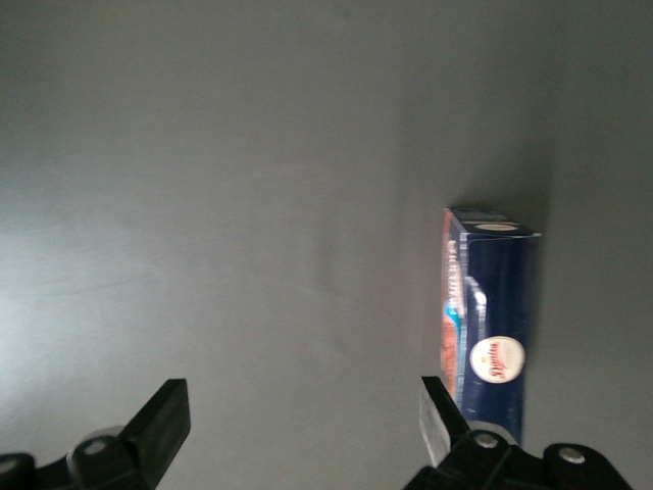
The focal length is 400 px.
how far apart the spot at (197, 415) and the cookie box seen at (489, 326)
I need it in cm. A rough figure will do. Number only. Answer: 27
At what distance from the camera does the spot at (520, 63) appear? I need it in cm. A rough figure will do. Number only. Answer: 26
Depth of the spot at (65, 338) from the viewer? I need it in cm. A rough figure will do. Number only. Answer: 35
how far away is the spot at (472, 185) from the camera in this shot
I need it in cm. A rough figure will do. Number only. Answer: 29
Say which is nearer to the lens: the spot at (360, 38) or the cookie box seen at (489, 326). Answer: cookie box seen at (489, 326)
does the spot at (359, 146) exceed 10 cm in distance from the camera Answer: Yes.
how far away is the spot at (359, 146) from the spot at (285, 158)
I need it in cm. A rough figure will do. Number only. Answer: 6
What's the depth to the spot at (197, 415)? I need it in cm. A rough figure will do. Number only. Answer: 35
